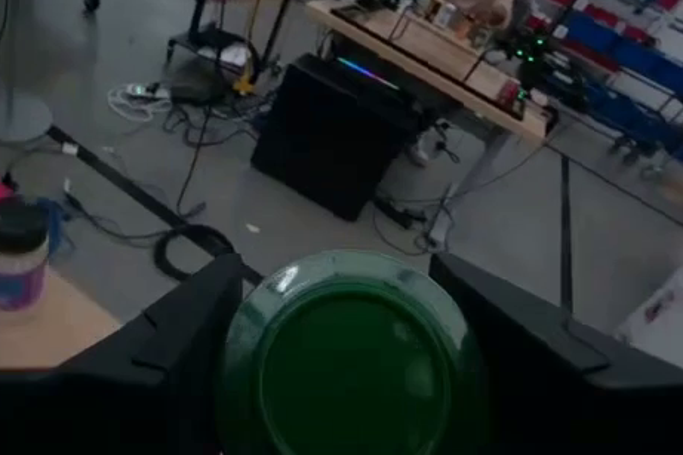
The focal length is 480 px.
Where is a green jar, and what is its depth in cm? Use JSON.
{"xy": [345, 356], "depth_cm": 7.6}
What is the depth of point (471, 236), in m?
2.716
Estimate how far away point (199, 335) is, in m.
0.071
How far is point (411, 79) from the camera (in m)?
2.448
